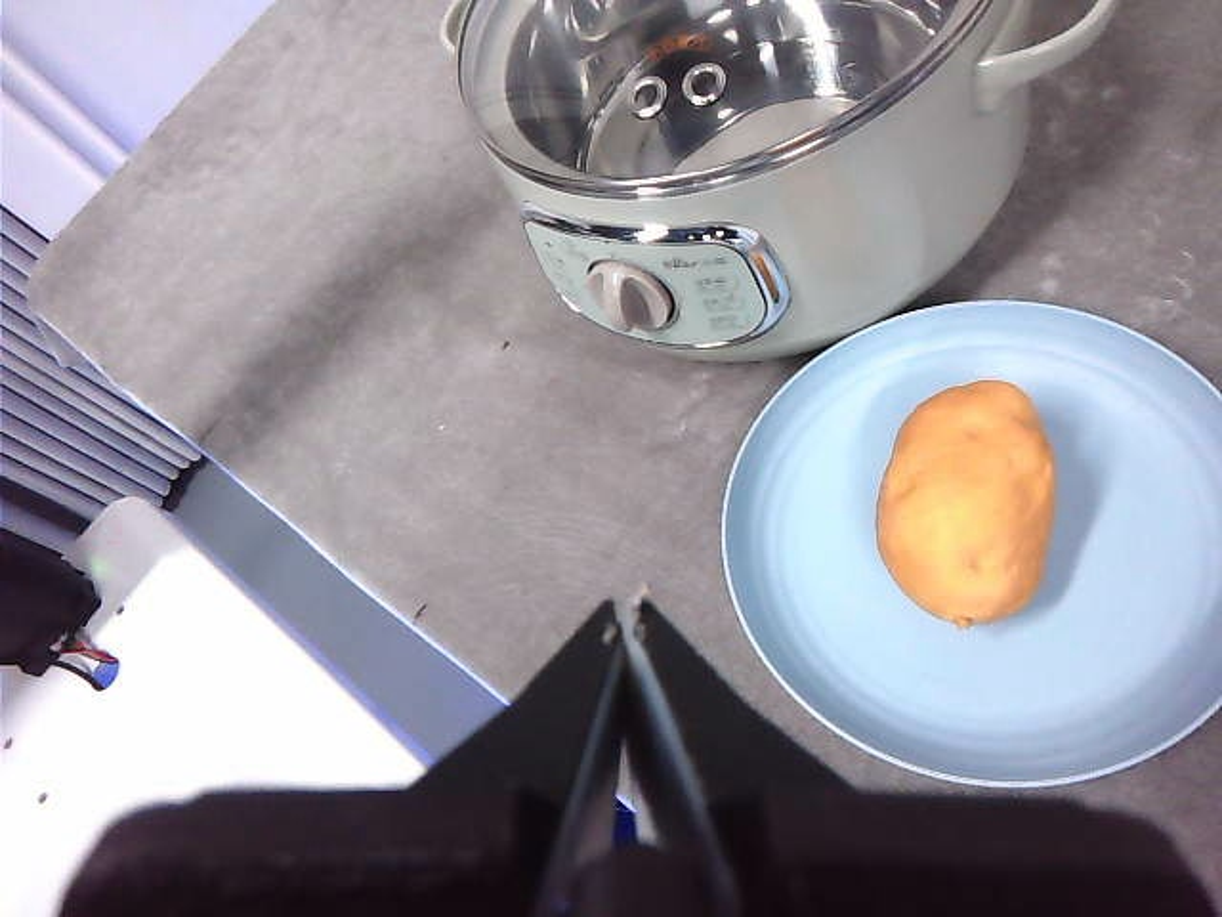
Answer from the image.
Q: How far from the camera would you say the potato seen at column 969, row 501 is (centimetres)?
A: The potato seen at column 969, row 501 sits about 30.3 centimetres away.
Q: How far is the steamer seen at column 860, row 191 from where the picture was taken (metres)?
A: 0.324 metres or so.
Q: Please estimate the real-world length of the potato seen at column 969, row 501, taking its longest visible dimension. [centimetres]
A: Approximately 9.2 centimetres.
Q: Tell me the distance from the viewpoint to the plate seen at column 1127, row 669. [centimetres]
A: I'd estimate 31.2 centimetres.
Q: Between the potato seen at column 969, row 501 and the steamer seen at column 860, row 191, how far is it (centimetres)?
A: I'd say 12.1 centimetres.
